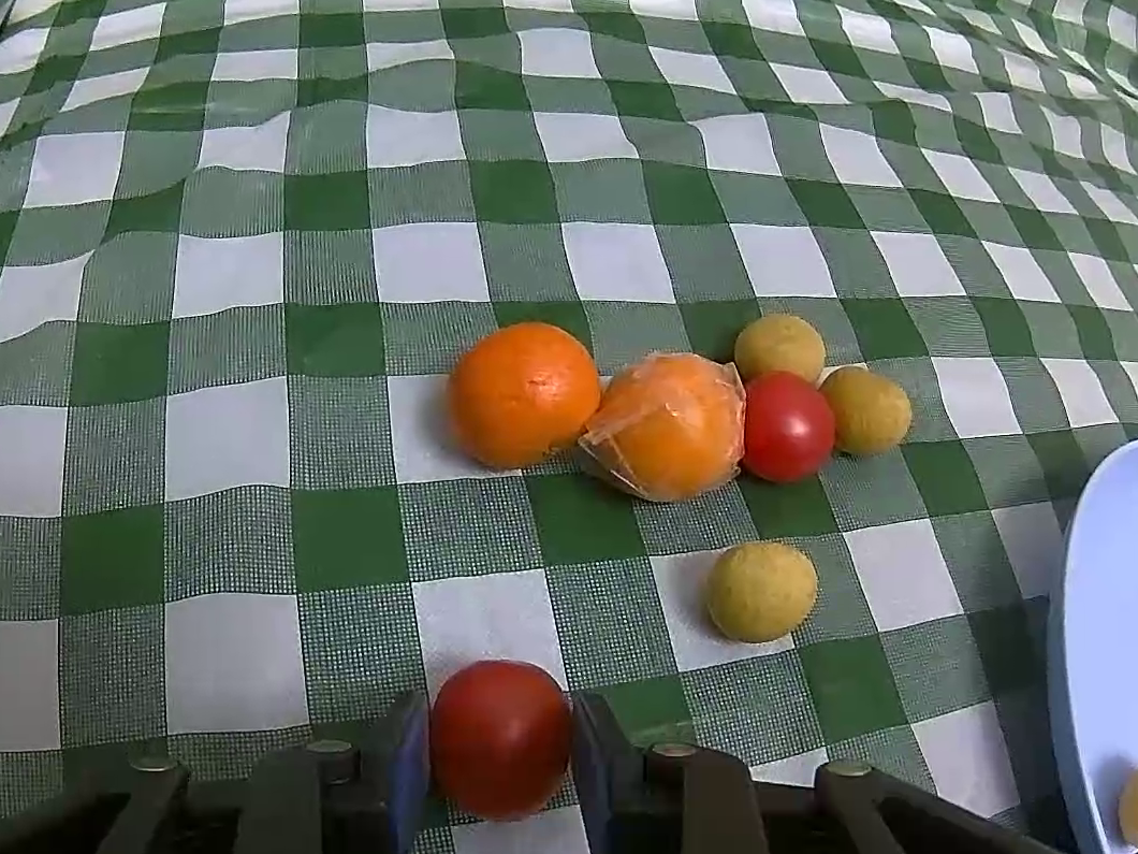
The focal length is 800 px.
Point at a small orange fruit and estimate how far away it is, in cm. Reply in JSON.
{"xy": [525, 386], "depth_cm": 18.6}
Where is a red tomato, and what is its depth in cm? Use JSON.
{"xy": [501, 715], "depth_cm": 14.3}
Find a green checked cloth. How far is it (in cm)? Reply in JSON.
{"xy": [72, 459], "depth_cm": 18.5}
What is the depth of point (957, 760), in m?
0.184
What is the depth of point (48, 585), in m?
0.170
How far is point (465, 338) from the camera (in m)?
0.223
